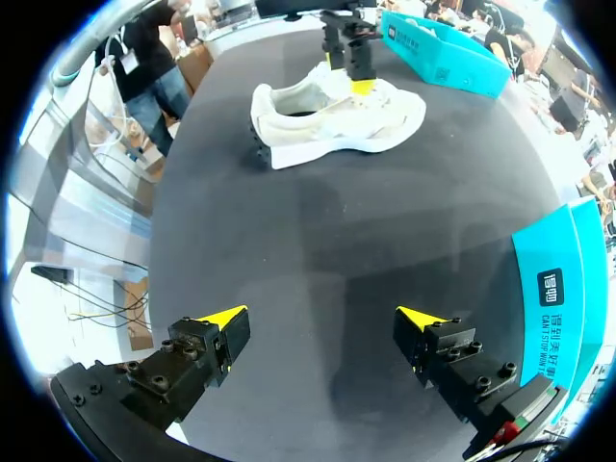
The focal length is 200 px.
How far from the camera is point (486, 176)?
0.887 feet

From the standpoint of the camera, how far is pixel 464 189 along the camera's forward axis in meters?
0.266

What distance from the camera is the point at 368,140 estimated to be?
0.264 meters

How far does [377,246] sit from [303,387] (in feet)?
0.685

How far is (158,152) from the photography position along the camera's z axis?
51.47 inches

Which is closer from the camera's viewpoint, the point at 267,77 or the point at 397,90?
the point at 397,90

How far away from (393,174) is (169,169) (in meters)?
0.437

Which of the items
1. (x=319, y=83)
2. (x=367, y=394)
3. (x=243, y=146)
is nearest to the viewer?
(x=367, y=394)

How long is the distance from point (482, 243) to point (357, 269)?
0.205 m

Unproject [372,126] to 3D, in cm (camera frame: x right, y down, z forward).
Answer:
(7.0, -15.2, 24.4)

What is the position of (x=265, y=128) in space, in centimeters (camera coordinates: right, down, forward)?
(-7.4, -14.1, 22.9)

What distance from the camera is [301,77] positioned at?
37.5cm

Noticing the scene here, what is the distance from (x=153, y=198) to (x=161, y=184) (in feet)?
3.588

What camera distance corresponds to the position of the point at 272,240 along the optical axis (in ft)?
0.868

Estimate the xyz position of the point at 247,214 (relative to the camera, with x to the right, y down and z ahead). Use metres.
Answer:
(-0.107, -0.033, 0.278)

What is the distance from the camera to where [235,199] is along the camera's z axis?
28.7 cm

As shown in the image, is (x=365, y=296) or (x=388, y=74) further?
(x=388, y=74)

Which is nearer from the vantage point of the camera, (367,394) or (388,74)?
(367,394)

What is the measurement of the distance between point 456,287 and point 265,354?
0.890 feet

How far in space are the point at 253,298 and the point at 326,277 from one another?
0.099 meters

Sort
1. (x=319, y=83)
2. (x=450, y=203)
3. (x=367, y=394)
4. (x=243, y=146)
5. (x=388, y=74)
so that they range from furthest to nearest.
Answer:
(x=388, y=74)
(x=243, y=146)
(x=450, y=203)
(x=319, y=83)
(x=367, y=394)

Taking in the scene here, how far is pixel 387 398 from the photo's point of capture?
0.193 metres

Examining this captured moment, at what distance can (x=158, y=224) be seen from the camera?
290 mm
